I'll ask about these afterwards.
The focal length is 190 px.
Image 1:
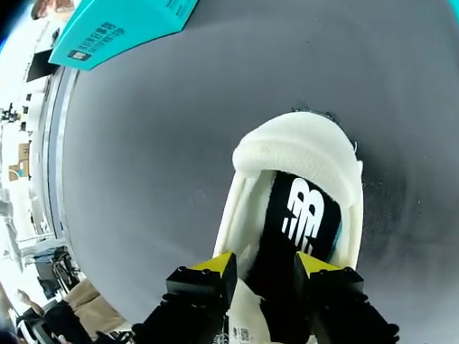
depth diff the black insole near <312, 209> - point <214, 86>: -7.2 cm
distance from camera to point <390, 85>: 11.7 cm
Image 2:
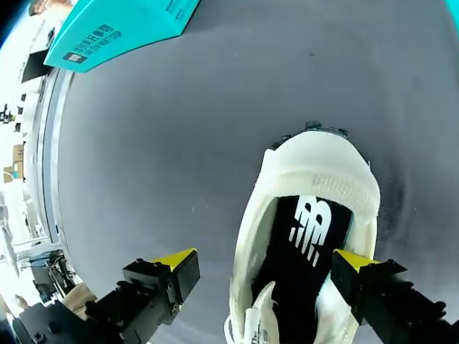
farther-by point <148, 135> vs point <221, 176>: 3.7 cm
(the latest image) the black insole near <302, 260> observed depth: 12.8 cm
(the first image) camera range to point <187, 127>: 20.7 cm
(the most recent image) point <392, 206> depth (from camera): 13.0 cm
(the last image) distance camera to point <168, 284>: 6.9 cm
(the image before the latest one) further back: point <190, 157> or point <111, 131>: point <111, 131>
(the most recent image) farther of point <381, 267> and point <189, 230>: point <189, 230>
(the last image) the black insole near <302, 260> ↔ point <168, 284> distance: 10.4 cm
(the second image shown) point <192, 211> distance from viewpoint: 21.1 cm
